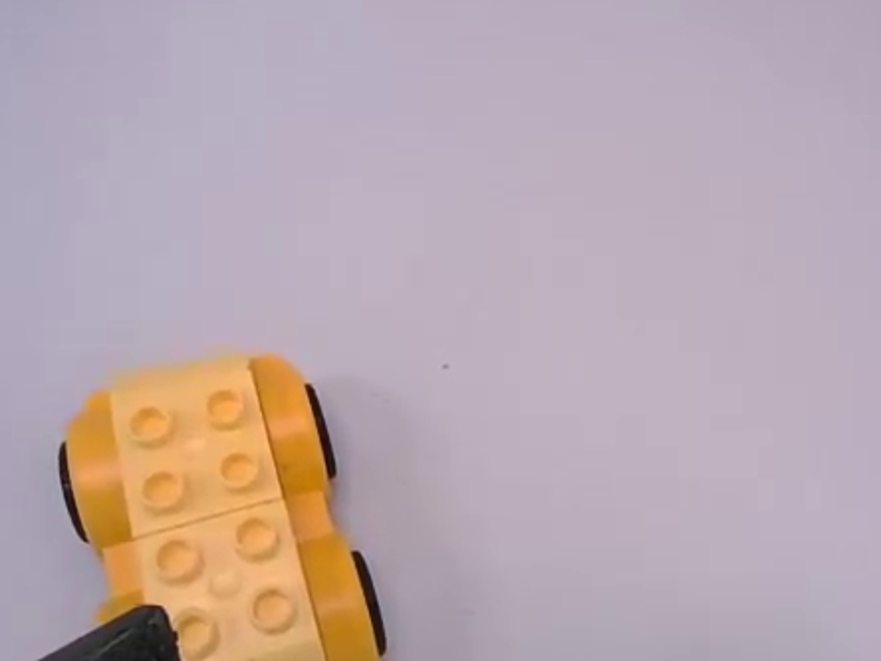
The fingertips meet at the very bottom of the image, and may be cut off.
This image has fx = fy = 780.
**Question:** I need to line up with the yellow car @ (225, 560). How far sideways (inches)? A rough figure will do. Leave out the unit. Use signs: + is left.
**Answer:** +3

